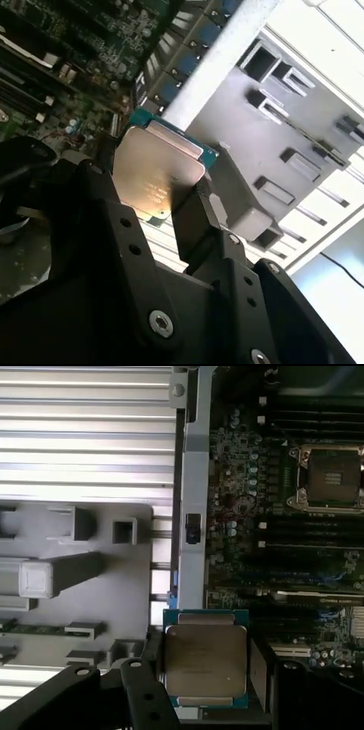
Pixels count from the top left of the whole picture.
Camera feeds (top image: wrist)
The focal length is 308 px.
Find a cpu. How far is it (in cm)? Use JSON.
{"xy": [157, 176], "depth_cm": 14.6}
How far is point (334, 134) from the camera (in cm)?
36.7
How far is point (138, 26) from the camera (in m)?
0.285
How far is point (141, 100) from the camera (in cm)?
23.0
